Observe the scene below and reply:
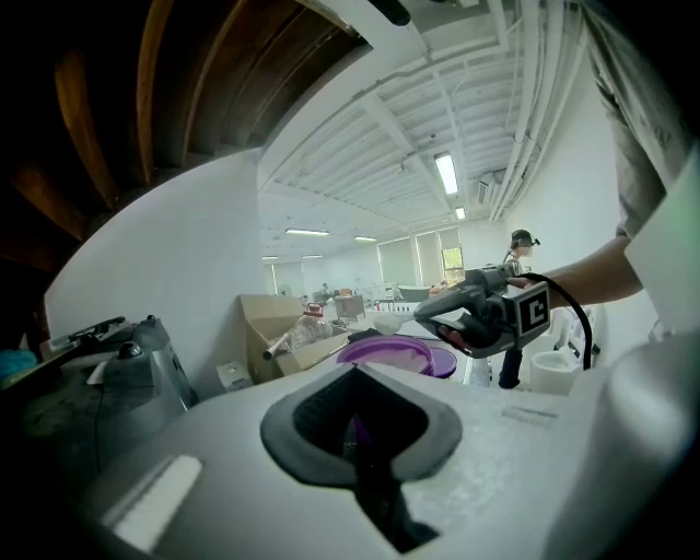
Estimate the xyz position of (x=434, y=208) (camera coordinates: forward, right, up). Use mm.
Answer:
(3658, 2085, 1825)

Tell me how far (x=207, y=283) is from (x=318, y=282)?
4306 mm

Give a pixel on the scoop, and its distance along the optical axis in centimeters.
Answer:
[385, 325], 24.8 centimeters

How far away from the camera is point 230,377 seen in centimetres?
72.7

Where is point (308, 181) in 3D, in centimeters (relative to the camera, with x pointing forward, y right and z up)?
(215.5, -61.2, 147.0)

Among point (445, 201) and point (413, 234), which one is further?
point (413, 234)

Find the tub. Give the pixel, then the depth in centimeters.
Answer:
(388, 353), 30.2 centimeters

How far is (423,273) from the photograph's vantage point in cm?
460.6

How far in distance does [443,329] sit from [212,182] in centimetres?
164.3

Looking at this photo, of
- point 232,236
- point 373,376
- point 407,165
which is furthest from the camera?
point 407,165

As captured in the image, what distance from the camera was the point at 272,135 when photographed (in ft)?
3.52

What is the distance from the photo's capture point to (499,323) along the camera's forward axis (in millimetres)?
161

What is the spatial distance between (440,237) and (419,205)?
141.6cm

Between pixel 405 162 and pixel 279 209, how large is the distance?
7.622 feet

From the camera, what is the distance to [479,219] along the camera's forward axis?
12.103ft

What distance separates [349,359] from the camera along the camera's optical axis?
0.30 metres

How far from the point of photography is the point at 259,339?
81.2 cm

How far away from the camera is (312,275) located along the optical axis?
5.30m

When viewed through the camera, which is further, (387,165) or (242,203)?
(387,165)
